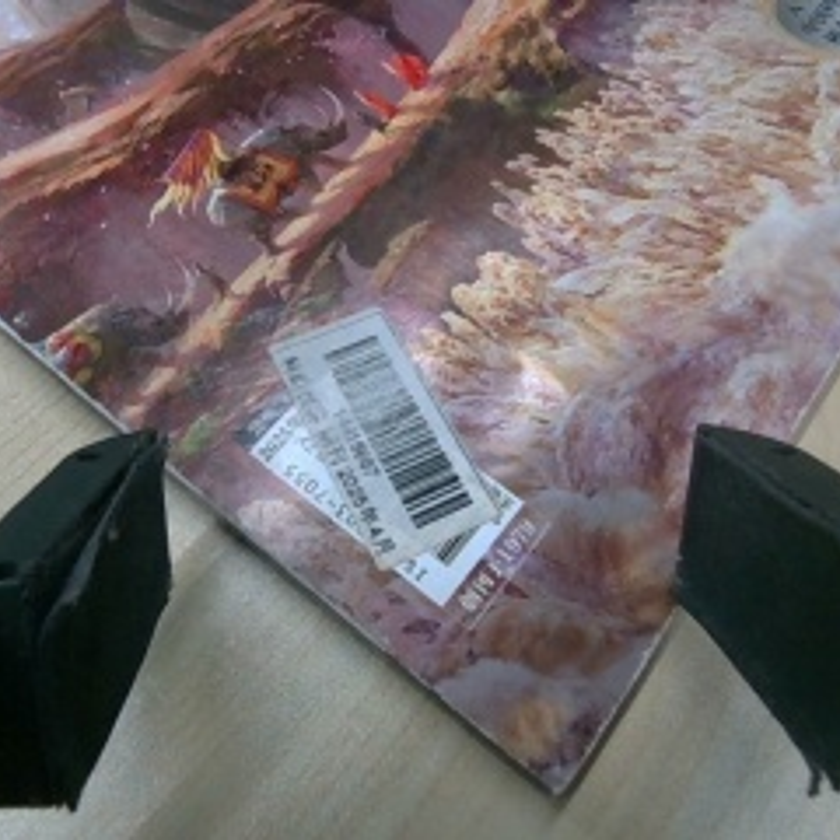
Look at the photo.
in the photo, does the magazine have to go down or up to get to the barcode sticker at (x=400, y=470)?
down
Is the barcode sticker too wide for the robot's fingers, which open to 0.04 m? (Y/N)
N
